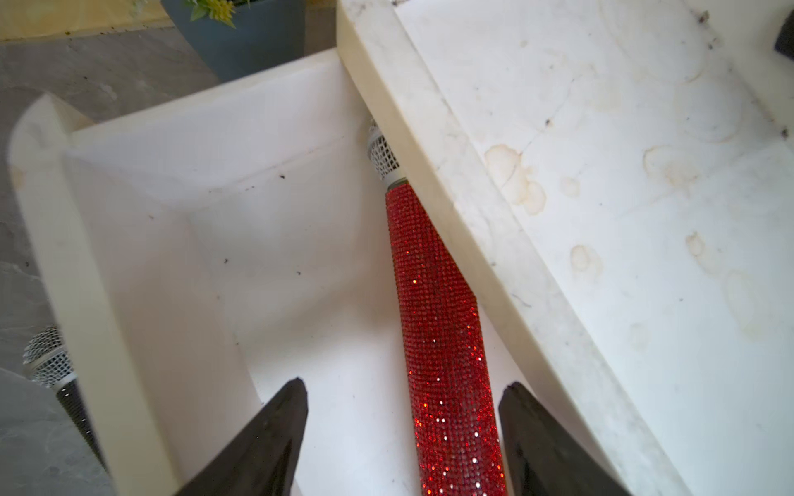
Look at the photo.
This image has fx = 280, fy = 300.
- For the pulled-out white drawer near (85, 278), give the up-or-down offset from the gripper's boresight in the wrist image. No need to be exact.
- 4 centimeters up.
- The pulled-out white drawer near (85, 278) is to the right of the end effector, true?
- No.
- find the forward offset of the pulled-out white drawer near (85, 278) from the fingertips along the approach axis
No need to be exact.
- Approximately 1 centimeter.
